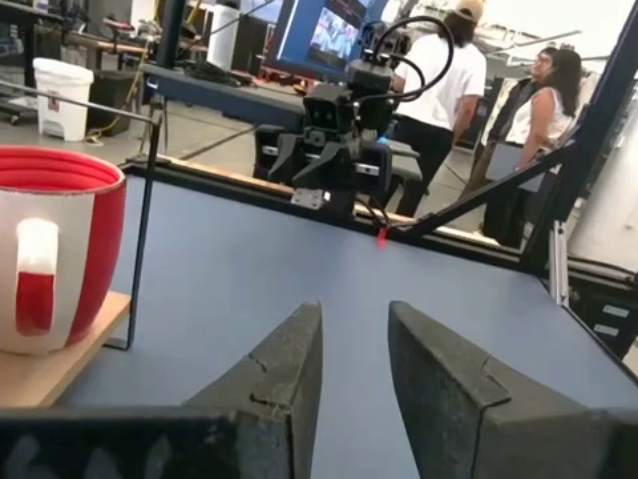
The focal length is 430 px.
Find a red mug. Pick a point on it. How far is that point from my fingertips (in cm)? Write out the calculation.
Where the fingertips would meet: pixel (357, 319), depth ≈ 11.0 cm
Red mug: pixel (40, 194), depth ≈ 20.4 cm
Forward = object depth - fingertip depth = 20.4 - 11.0 = 9.4 cm
Right of the fingertips ≈ -14.2 cm
Down from the fingertips ≈ -4.2 cm
Straight-line distance = √(forward² + right² + down²) = √(9.4² + (-14.2)² + (-4.2)²) = 17.5 cm
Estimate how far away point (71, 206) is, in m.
0.21
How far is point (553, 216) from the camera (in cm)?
70.7
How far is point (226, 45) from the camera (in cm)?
139.4
